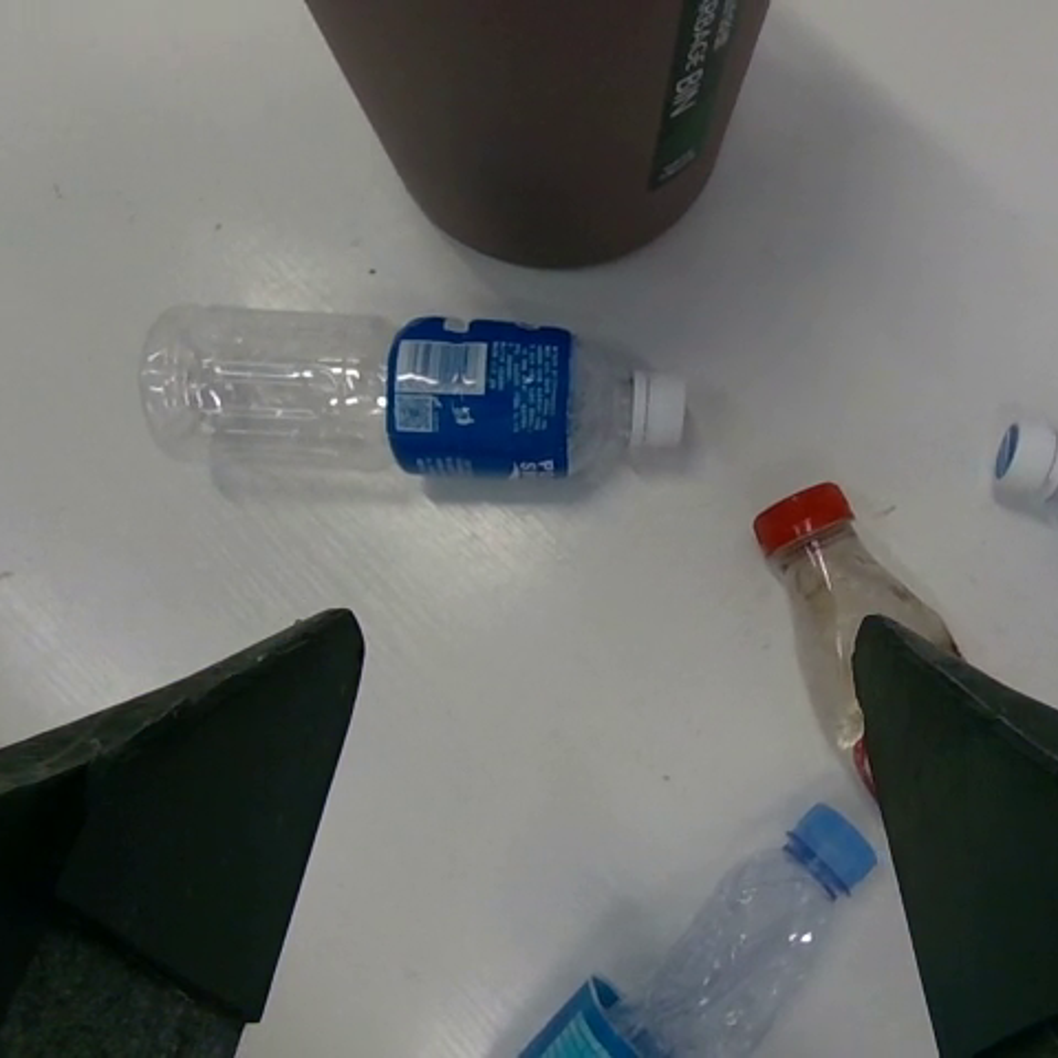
Exceeds 15 cm in width: the blue label at x=477, y=391? Return a boolean. -> false
Depth to the blue label at x=477, y=391, please. Measure in cm. -> approx. 32.6 cm
